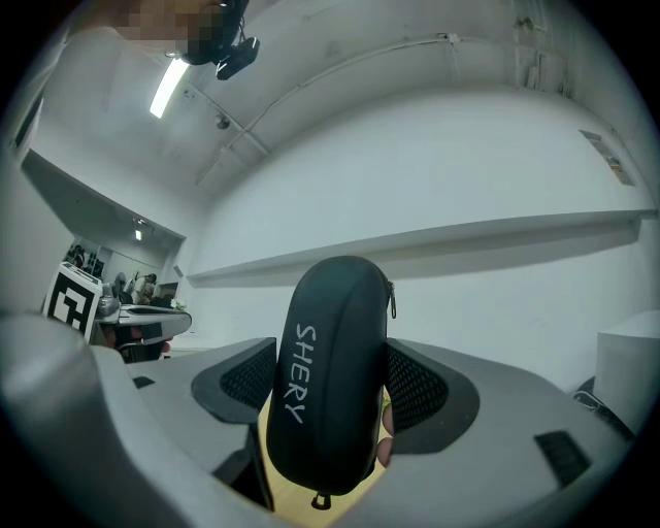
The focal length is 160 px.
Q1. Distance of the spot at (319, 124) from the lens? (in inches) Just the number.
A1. 56.9

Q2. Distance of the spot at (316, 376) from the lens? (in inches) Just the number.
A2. 3.3

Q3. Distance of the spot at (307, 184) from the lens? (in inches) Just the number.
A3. 41.2

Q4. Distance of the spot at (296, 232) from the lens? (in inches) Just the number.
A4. 36.2

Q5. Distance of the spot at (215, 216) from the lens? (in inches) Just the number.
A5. 81.4

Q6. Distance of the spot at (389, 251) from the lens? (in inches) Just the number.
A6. 30.2

